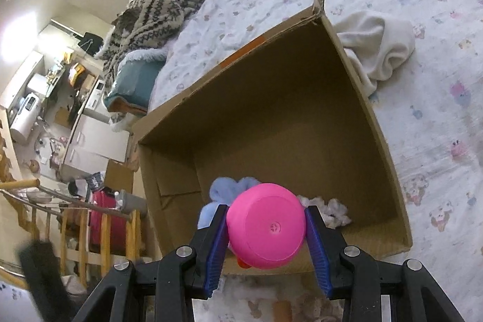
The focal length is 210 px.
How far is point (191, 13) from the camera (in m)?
0.740
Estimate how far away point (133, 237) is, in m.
1.245
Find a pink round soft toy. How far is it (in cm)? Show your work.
Position in the image: (267, 229)
Endpoints: (228, 231), (306, 220)
Size in pixels = sqrt((306 - 228)^2 + (231 - 220)^2) = 79 px
Real size: about 4.0 cm
Distance = focal length * real size / size in pixels = 210 * 4.0 / 79 = 10.6 cm
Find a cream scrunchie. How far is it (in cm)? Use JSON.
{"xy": [331, 212], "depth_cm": 21.0}
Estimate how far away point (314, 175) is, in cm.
24.3
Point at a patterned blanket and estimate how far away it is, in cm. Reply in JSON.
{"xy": [155, 10], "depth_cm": 62.9}
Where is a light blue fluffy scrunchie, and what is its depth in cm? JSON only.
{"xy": [223, 190], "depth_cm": 24.6}
